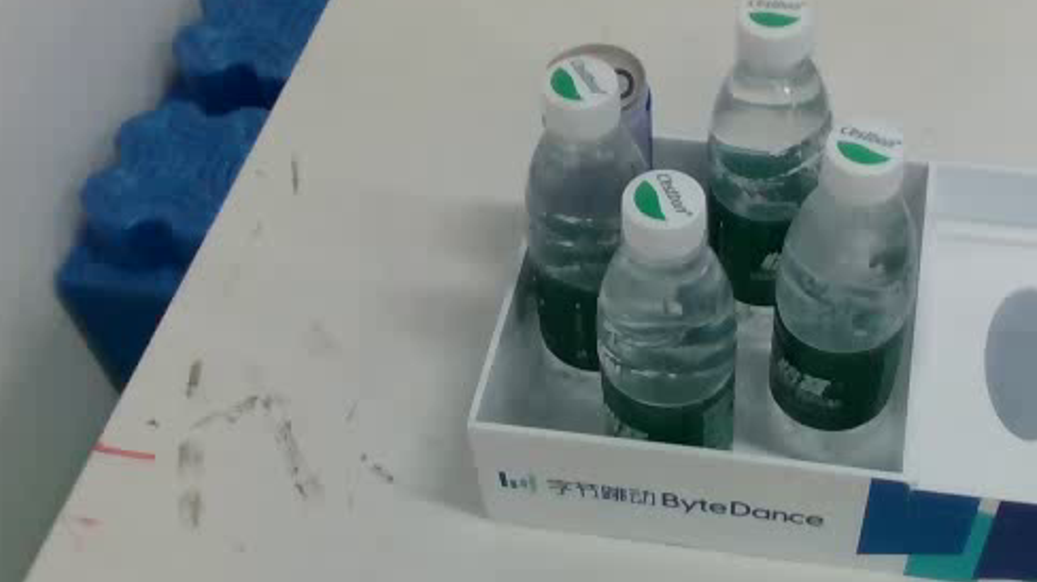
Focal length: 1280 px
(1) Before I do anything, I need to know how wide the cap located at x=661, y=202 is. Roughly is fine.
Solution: roughly 3 cm
